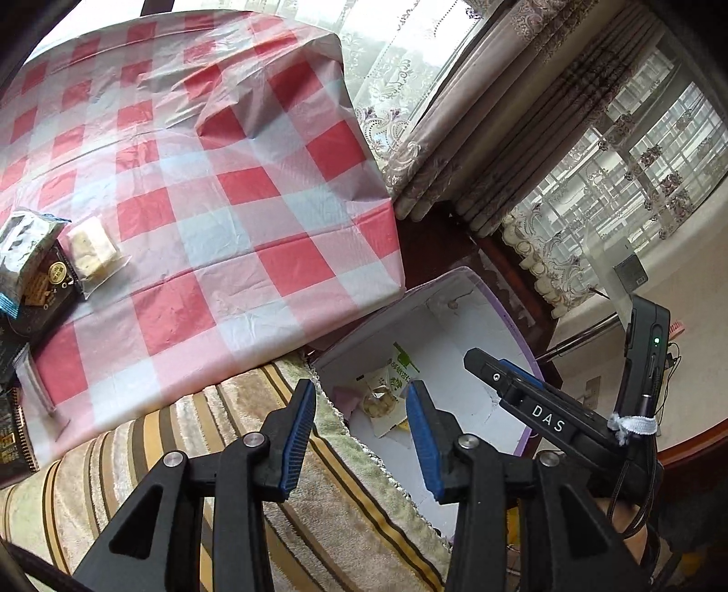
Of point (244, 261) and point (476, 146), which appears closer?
point (244, 261)

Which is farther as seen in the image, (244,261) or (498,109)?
(498,109)

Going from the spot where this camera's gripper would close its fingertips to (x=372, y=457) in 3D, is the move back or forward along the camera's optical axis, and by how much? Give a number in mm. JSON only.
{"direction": "forward", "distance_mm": 32}

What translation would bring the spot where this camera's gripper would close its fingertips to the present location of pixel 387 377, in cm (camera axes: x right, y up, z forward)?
(3.6, -4.6, 22.5)

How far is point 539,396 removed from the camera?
5.28 inches

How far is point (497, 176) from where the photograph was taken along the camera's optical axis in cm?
125.3

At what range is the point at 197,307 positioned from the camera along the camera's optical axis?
0.183m

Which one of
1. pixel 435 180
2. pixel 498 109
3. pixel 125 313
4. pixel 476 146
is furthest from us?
pixel 435 180

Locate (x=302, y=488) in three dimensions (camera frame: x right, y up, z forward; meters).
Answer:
(-0.027, -0.083, 0.114)

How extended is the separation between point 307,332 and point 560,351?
112.3cm

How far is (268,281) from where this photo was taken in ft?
0.717

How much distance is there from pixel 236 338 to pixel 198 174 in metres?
0.190

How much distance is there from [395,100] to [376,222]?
868 mm

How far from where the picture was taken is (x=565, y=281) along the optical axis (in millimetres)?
1293

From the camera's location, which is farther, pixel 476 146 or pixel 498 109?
pixel 476 146

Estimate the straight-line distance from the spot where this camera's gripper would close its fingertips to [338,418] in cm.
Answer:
6.0

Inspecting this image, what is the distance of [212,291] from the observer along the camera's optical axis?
7.60 inches

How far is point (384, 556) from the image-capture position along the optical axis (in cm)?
10.2

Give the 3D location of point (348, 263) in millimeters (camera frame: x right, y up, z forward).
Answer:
(-10, 49, 263)

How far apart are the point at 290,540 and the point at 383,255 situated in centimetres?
25.5

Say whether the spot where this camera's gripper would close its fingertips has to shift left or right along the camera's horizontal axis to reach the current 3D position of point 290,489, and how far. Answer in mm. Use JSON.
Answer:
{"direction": "left", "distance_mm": 19}

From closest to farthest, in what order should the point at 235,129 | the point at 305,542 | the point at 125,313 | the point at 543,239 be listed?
the point at 305,542
the point at 125,313
the point at 235,129
the point at 543,239

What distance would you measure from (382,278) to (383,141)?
3.519 feet

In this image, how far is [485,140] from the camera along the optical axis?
35.06 inches

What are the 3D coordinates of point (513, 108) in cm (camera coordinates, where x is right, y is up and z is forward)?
(64.4, 86.4, 80.3)

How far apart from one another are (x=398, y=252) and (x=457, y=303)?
0.668 feet

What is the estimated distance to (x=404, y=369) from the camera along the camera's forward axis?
380 millimetres
